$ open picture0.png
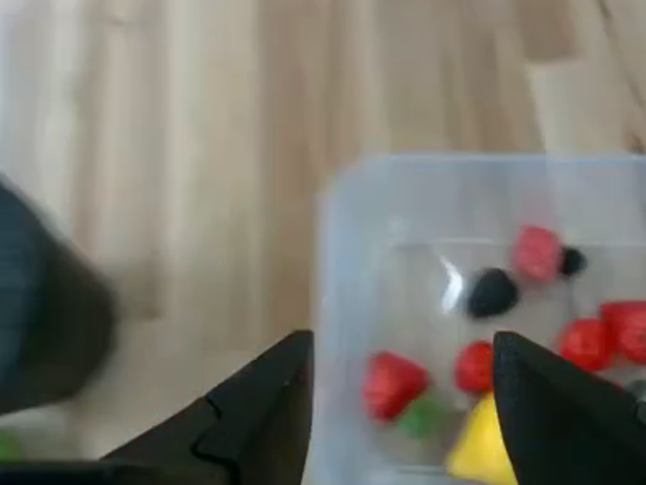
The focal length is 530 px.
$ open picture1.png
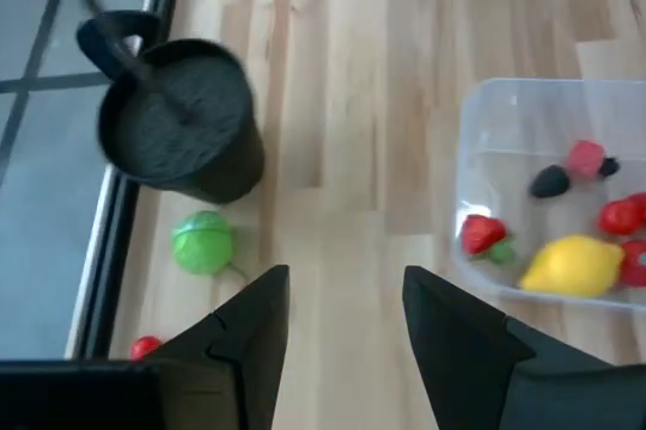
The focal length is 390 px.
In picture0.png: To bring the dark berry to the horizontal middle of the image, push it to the left.
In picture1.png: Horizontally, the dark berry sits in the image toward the right.
